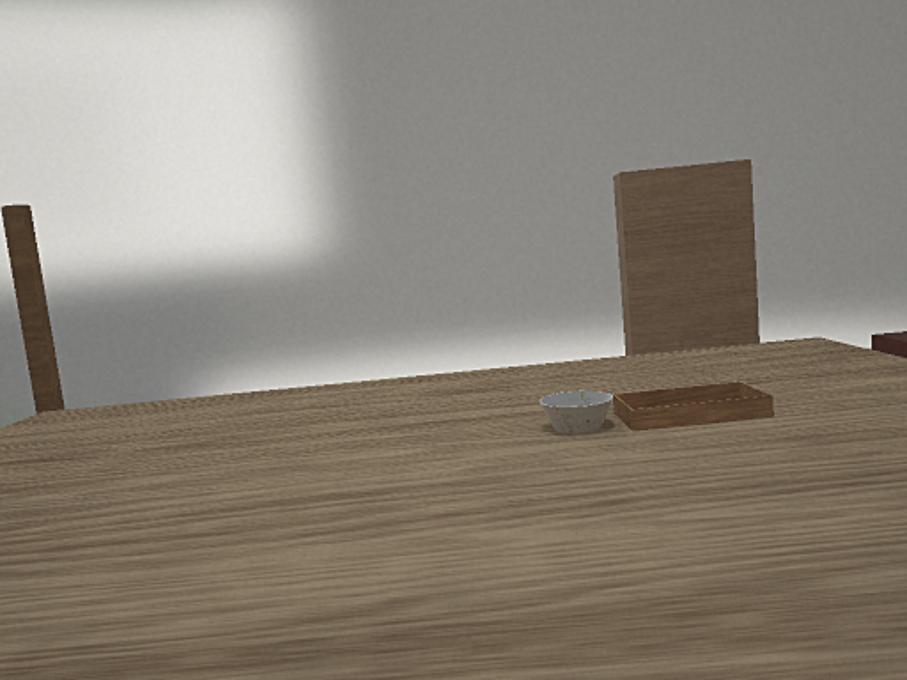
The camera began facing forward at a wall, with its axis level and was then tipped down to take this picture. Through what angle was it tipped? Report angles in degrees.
7 degrees

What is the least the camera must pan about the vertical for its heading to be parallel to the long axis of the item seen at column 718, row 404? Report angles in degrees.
90 degrees

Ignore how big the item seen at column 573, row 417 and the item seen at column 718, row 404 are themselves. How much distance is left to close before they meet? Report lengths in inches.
0.4 inches

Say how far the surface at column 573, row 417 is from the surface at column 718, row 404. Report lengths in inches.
4.7 inches

